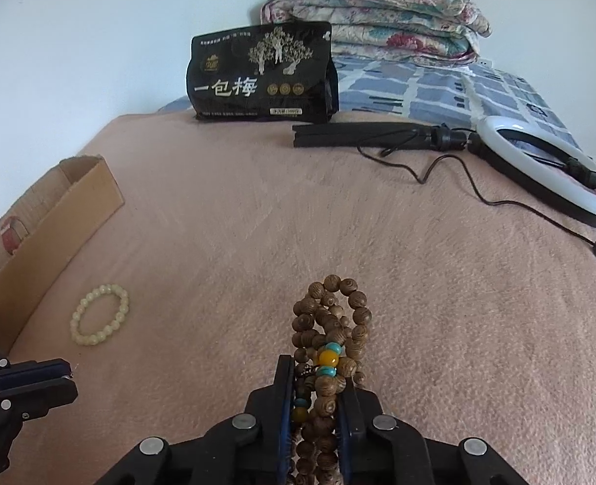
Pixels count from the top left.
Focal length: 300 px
<question>How far off is point x=294, y=165 from whoever took this picture? (in cm) Return JSON.</question>
<answer>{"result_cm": 31.9}</answer>
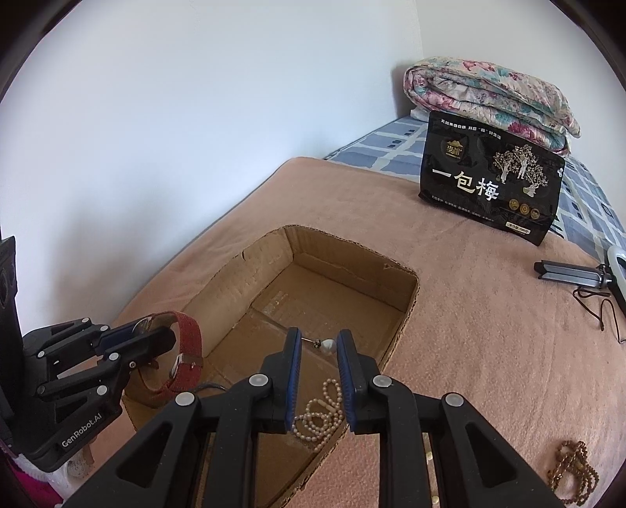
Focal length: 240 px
<question>How far off is point x=177, y=376 from whoever took this picture? (in cm) Return JSON.</question>
<answer>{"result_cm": 10.7}</answer>
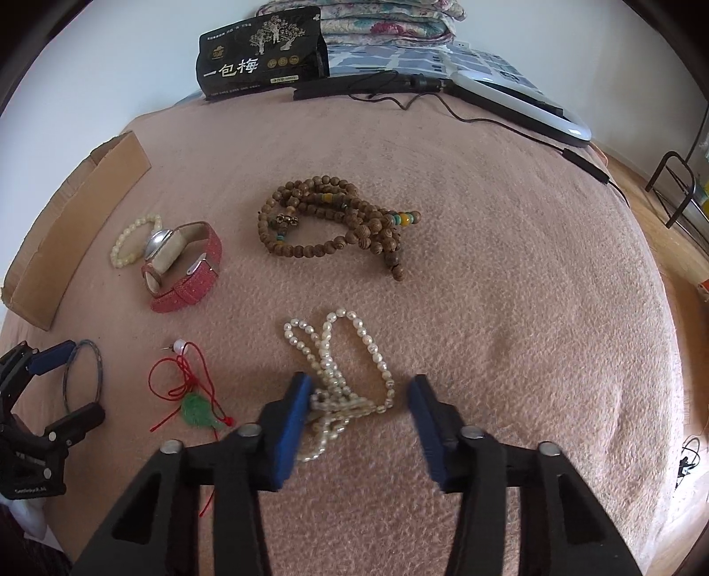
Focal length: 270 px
<question>How far off is point x=466, y=340 from whoever took this picture? (in cm) Return JSON.</question>
<answer>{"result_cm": 12.7}</answer>
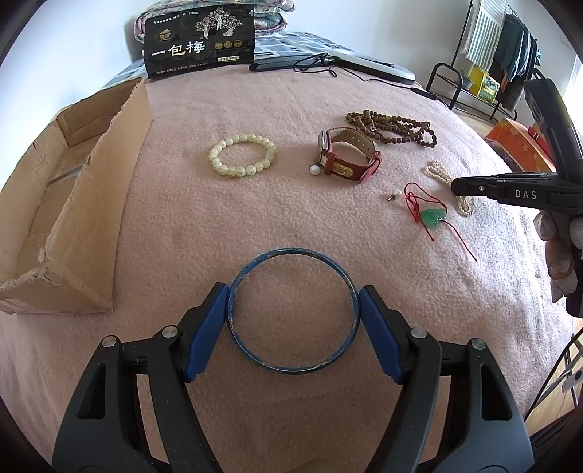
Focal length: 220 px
<question>How far off is point x=415, y=290 from whoever took this picture? (in cm) Return JSON.</question>
<answer>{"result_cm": 12.8}</answer>
